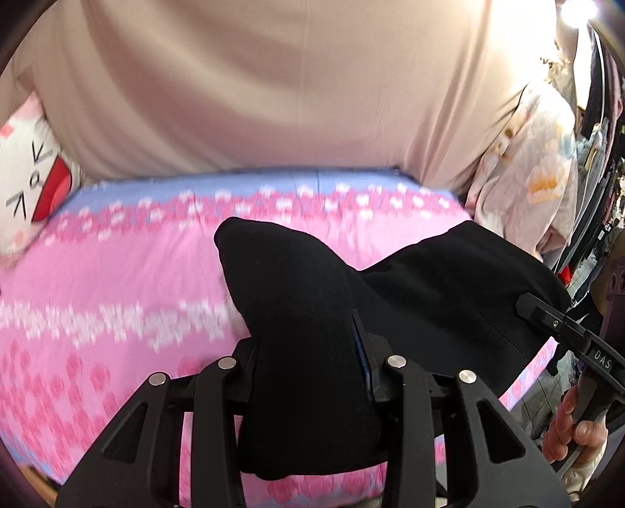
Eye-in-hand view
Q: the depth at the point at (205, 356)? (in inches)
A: 10.1 inches
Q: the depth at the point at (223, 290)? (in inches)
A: 13.0 inches
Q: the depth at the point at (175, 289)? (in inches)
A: 12.4 inches
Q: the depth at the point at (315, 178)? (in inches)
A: 23.7 inches
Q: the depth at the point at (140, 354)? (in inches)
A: 9.1 inches
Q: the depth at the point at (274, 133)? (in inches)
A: 17.8 inches
